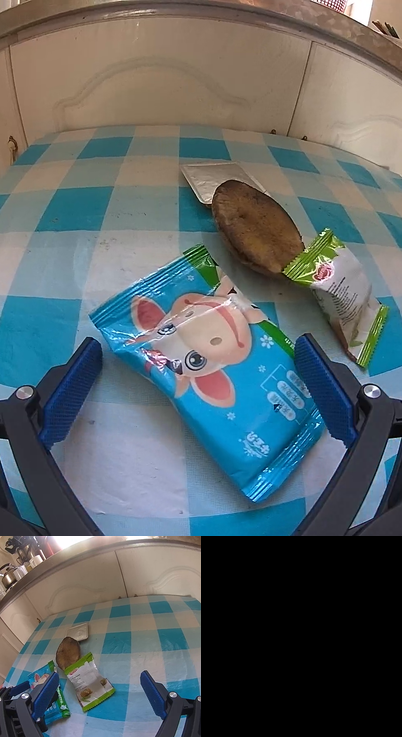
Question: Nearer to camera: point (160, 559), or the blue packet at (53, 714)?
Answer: The blue packet at (53, 714).

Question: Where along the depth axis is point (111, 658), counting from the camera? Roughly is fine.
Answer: 191 mm.

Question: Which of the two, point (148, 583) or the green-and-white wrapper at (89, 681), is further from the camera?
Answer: Point (148, 583).

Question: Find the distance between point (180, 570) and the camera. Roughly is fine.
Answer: 213 mm.

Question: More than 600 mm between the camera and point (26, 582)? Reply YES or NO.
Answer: NO.

